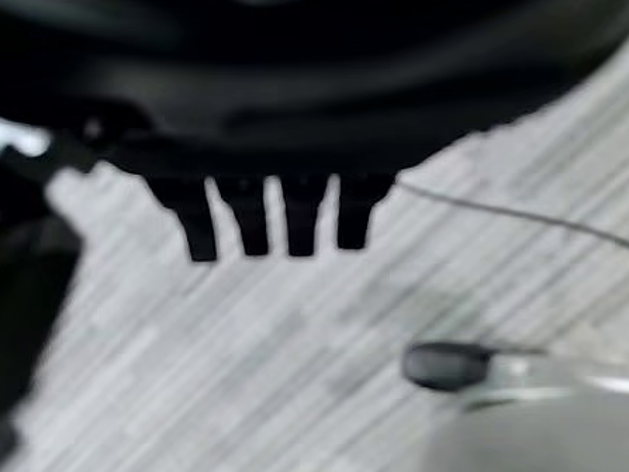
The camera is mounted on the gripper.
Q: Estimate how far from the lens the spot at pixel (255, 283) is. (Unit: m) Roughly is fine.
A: The spot at pixel (255, 283) sits about 0.70 metres away.
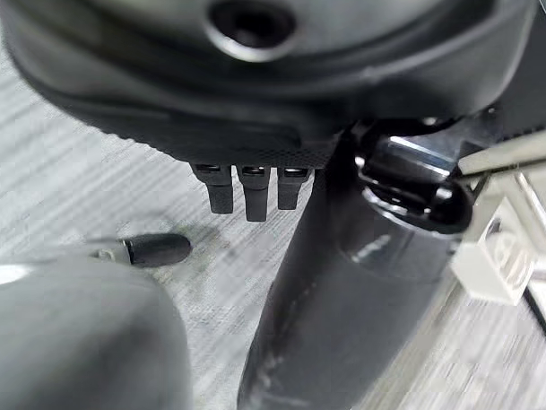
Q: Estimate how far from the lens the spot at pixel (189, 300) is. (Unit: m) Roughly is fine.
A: The spot at pixel (189, 300) sits about 0.60 metres away.
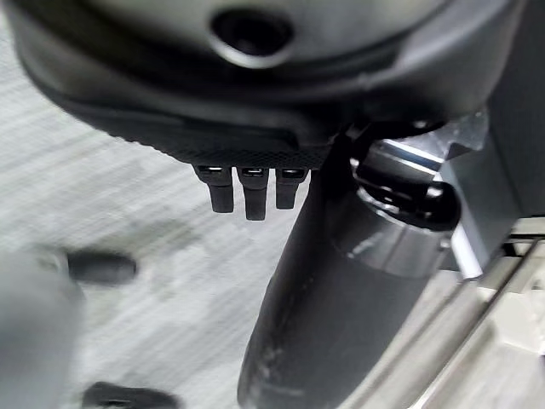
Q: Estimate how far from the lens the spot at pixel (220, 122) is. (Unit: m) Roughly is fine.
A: The spot at pixel (220, 122) sits about 0.06 metres away.
